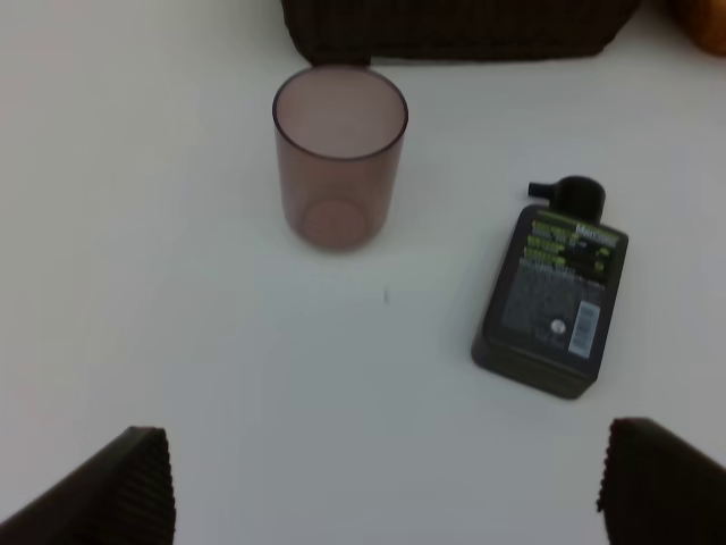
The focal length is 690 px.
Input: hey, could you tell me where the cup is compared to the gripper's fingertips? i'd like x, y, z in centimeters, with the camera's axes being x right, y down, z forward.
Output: (-1.9, -12.2, 26.8)
